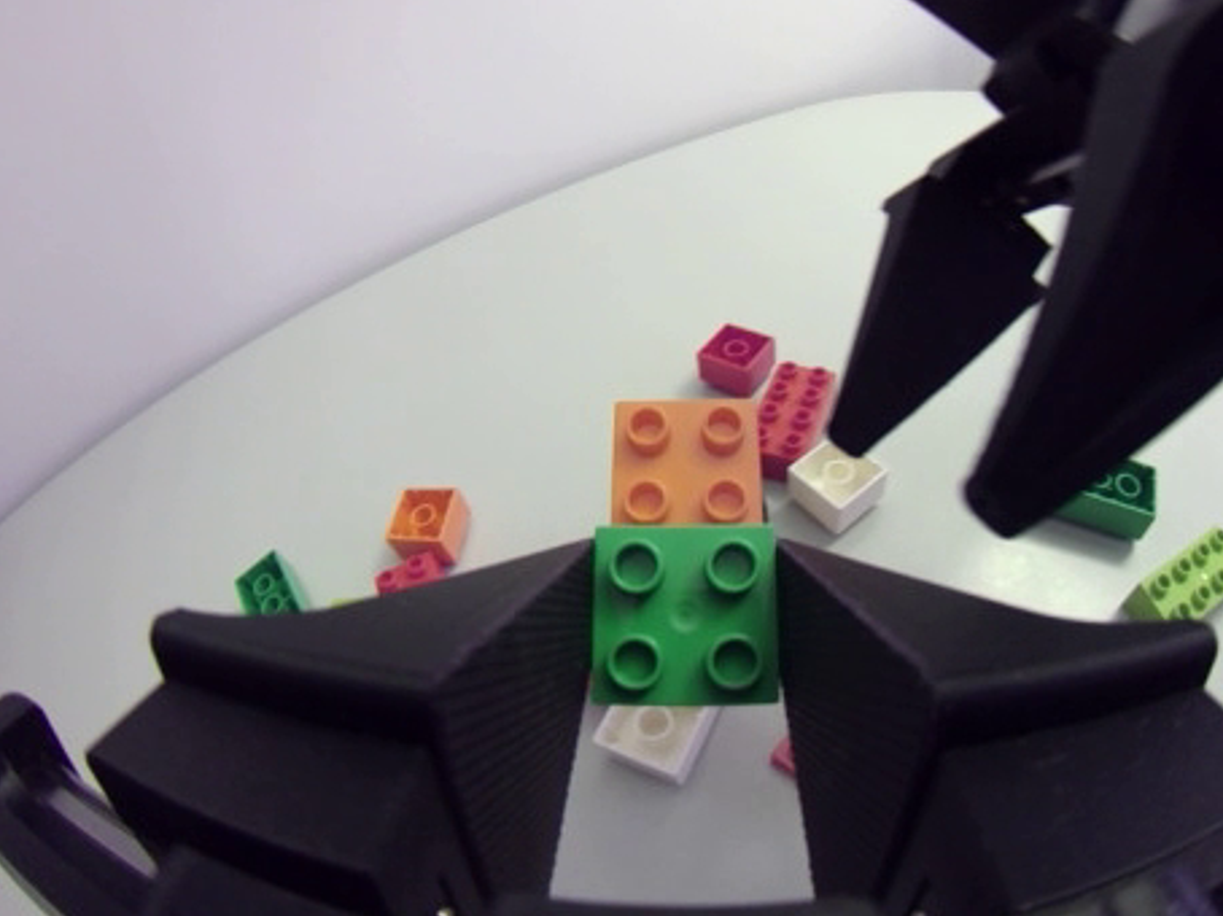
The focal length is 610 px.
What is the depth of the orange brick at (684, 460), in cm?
13.0
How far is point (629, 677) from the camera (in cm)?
9.5
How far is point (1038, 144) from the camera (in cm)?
12.1
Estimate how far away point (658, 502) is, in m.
0.125
